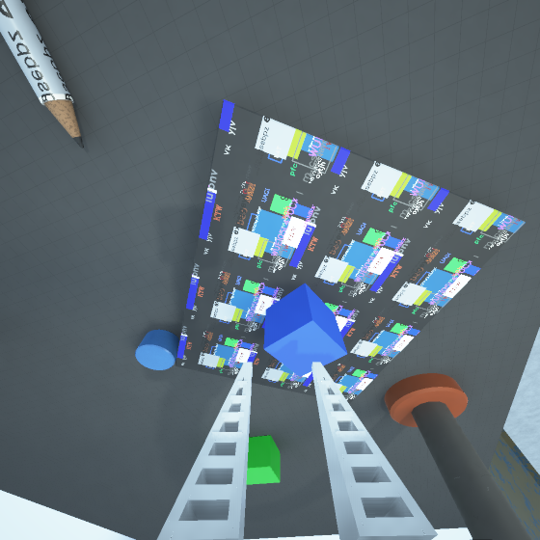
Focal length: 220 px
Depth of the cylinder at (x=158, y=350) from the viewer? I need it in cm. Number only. 22
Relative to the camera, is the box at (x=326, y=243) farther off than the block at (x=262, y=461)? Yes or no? no
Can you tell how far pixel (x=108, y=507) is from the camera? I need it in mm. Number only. 578
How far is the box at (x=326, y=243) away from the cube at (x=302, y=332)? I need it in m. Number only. 0.07
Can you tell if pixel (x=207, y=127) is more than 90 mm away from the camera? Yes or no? yes
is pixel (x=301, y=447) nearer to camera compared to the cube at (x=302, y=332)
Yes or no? no
